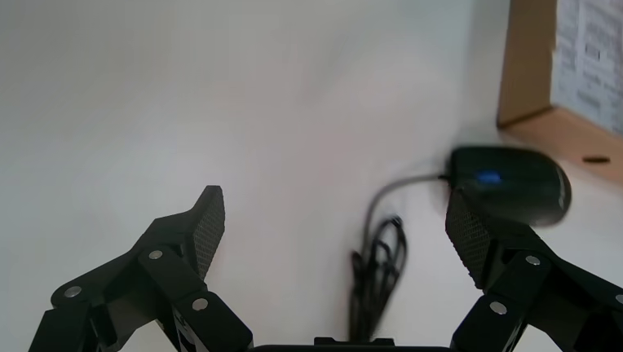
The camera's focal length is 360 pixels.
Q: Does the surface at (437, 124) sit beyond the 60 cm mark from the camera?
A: nope
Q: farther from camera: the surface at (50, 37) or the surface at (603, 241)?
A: the surface at (603, 241)
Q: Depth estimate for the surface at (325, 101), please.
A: approx. 26.4 cm
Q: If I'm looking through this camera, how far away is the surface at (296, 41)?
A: approx. 26.8 cm
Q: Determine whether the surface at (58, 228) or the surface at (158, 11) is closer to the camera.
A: the surface at (58, 228)
